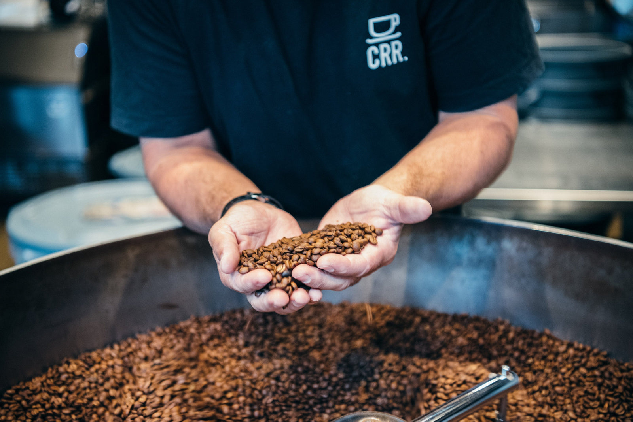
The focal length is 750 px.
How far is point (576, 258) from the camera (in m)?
0.843
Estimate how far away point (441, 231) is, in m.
0.912
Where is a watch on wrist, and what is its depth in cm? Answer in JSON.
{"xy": [252, 196], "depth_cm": 85.6}
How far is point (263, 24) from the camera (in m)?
0.908
